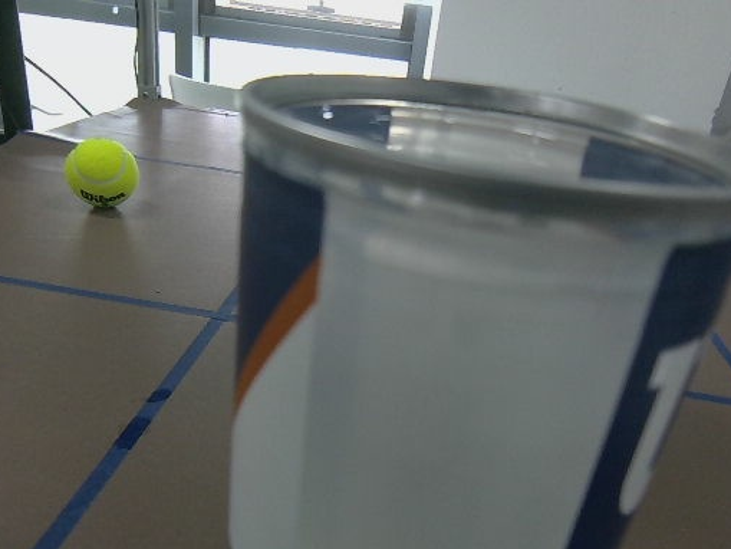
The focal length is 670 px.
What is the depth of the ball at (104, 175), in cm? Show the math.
True size ≈ 6.3 cm
Edge pixels: (83, 143), (121, 200)
Size in pixels = √((121 - 83)² + (200 - 143)²) = 69 px
Depth = focal length × true size / size in pixels = 670 × 6.3 / 69 = 61.2 cm
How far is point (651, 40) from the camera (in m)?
2.10
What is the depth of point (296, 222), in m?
0.10
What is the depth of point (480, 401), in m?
0.11
